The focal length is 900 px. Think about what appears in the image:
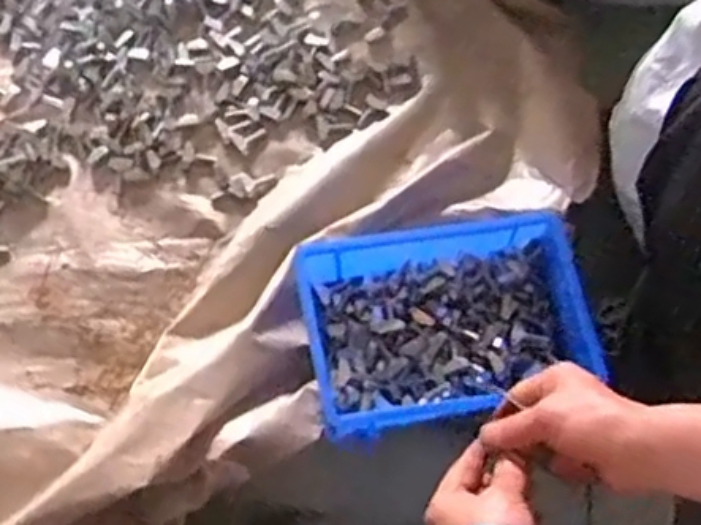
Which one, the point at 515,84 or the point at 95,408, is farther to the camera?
the point at 515,84

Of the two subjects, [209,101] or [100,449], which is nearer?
[100,449]

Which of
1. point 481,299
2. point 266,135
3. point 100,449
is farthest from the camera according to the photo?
point 266,135

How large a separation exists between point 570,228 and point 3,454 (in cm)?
57.2

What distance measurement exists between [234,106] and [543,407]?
0.52 m

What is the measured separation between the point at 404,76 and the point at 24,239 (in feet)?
1.41

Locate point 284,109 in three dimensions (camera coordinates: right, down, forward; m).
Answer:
(-0.070, -0.161, 0.943)

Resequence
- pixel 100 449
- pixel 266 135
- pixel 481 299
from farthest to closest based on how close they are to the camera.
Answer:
pixel 266 135, pixel 481 299, pixel 100 449

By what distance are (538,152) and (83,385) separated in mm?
501

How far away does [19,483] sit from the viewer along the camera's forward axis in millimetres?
837

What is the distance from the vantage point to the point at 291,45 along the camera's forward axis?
0.98 m

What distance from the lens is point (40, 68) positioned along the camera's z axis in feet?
3.19

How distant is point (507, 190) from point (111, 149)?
41.0cm

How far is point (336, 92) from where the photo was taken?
0.95 meters

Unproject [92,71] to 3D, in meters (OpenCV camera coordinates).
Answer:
(-0.277, -0.205, 0.961)

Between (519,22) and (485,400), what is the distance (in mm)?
423

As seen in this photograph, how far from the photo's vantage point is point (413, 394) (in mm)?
829

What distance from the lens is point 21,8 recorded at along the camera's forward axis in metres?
1.00

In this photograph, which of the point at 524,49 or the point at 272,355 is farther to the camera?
the point at 524,49

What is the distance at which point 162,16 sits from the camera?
97.9 cm

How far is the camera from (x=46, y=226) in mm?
915

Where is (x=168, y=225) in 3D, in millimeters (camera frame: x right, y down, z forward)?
(-186, -38, 918)

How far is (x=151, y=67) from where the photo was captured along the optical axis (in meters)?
0.96
